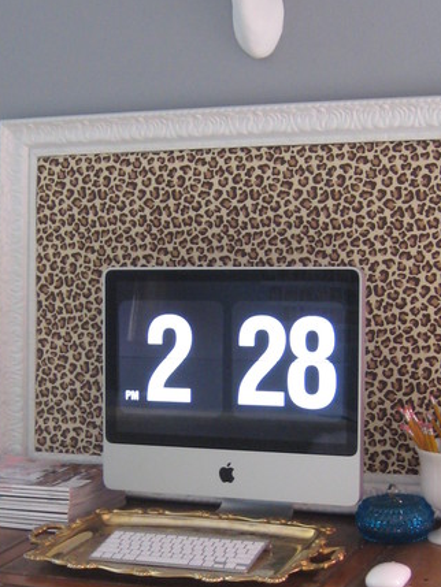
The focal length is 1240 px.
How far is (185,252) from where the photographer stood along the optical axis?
8.30 ft

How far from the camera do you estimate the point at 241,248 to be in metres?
2.49

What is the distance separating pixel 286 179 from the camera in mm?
2449

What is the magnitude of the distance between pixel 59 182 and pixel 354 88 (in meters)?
0.64

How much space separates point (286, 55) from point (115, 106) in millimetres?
380

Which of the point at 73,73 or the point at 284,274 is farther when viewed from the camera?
the point at 73,73

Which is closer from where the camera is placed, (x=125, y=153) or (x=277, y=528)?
(x=277, y=528)

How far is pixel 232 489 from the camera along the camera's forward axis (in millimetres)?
2272

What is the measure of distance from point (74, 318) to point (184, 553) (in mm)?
730

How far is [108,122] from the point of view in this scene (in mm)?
2577

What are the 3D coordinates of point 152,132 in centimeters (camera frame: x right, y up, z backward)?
(-14, 32, -254)

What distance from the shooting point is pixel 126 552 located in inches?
82.1

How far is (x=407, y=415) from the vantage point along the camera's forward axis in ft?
7.29

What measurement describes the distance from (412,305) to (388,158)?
0.28 m

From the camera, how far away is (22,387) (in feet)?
8.77

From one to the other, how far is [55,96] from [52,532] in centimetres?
95

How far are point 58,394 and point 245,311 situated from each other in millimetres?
569

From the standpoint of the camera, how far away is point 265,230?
247cm

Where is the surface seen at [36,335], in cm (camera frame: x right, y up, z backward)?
(-40, -9, -266)

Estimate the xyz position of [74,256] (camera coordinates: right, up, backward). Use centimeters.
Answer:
(-31, 8, -262)
